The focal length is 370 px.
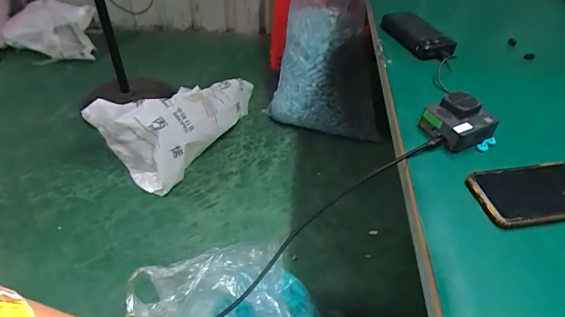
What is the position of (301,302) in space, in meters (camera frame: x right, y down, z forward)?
(0.043, 0.336, 0.862)

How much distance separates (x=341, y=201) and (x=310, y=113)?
0.40 metres

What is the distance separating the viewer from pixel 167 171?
130.6 centimetres

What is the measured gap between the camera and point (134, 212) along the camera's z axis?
132.6 centimetres

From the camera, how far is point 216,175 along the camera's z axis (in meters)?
1.42

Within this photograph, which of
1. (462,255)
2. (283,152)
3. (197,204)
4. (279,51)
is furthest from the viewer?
(279,51)

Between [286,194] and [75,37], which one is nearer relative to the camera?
[286,194]

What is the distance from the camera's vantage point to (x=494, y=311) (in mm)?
348

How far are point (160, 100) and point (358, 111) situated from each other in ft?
2.46

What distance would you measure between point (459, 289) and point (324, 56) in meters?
1.08

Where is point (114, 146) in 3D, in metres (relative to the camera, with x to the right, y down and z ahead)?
(-0.600, -0.042, 1.320)

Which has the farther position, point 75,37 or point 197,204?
point 75,37

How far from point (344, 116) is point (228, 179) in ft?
1.69

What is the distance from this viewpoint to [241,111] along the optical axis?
61.09 inches

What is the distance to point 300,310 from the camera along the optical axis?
851 millimetres

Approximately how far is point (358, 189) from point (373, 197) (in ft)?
0.20

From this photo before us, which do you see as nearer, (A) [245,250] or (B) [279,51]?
(A) [245,250]

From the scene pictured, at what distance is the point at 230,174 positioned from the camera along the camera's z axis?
56.43 inches

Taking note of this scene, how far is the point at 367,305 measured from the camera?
110.1 centimetres

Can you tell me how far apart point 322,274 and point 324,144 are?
55.9 centimetres

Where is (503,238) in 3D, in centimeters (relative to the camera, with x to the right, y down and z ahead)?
(24.5, 8.9, 40.8)

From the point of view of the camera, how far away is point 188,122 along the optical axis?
1.27m

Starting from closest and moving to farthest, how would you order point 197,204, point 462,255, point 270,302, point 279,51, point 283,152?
point 462,255 → point 270,302 → point 197,204 → point 283,152 → point 279,51
